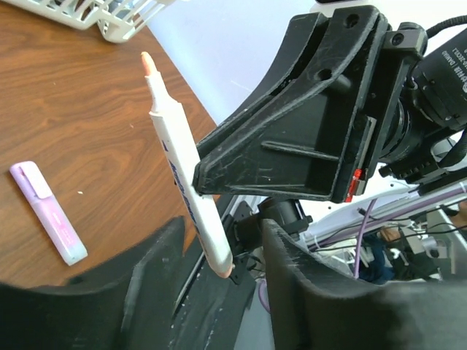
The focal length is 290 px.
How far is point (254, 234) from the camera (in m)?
0.523
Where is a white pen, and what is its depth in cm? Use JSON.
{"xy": [168, 113], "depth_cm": 10.3}
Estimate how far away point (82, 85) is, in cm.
41.8
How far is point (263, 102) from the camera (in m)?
0.144
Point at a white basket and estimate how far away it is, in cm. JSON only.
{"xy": [120, 18], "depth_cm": 46.3}
